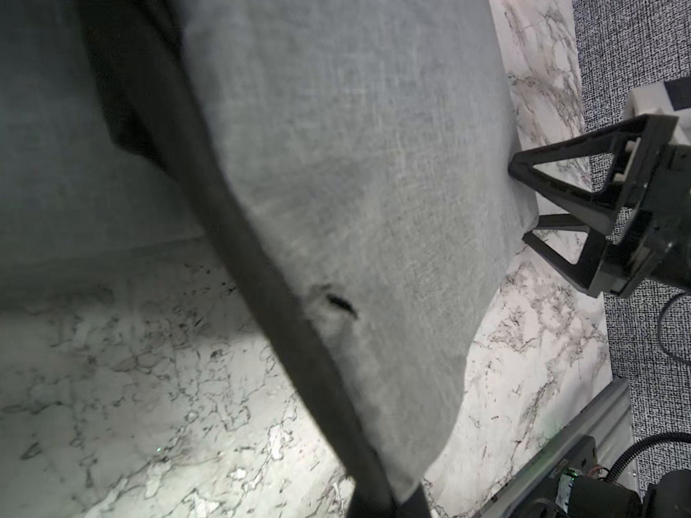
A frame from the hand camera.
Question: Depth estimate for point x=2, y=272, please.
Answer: Somewhere near 11.3 centimetres.

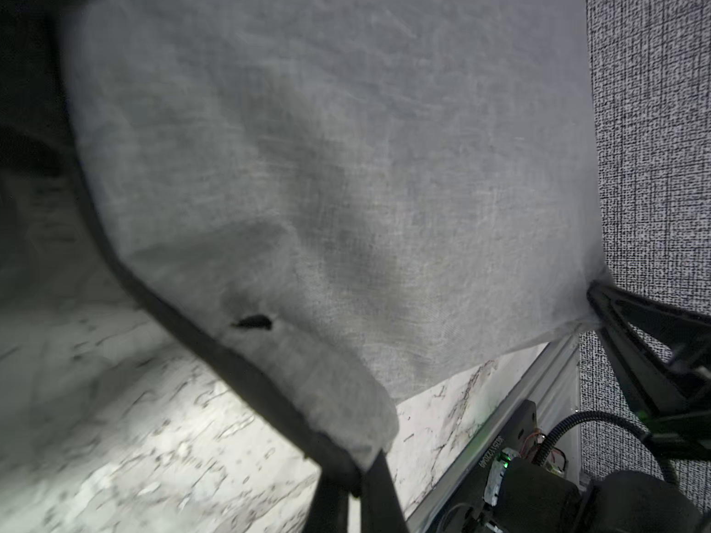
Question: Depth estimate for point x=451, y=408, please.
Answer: Somewhere near 26.2 centimetres.

